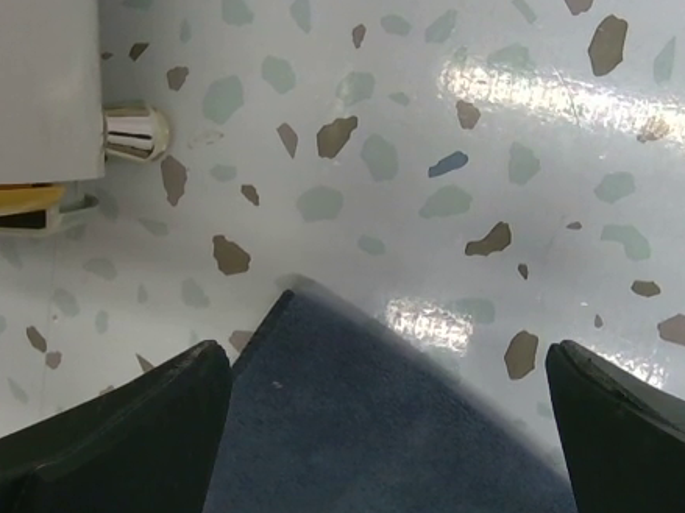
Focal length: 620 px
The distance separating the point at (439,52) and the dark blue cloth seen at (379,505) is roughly 185 millimeters.
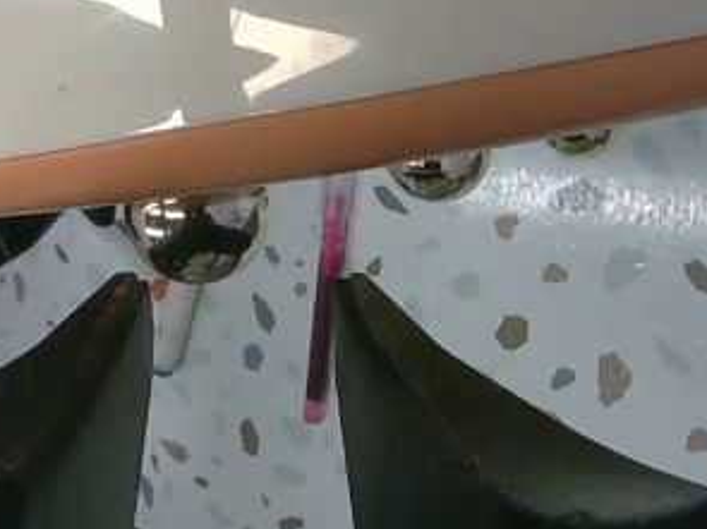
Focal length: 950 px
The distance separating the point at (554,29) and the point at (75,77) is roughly 47 millimeters.
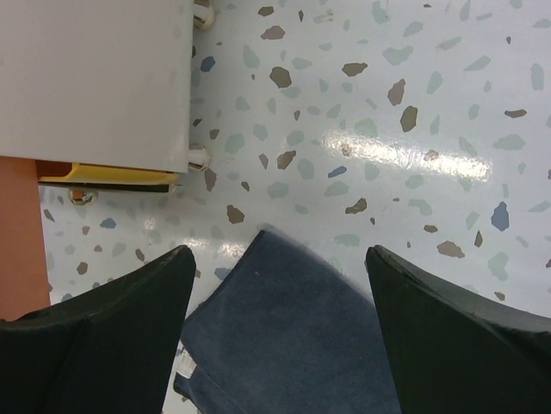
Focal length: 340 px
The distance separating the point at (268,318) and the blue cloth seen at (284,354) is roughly 35 millimeters.
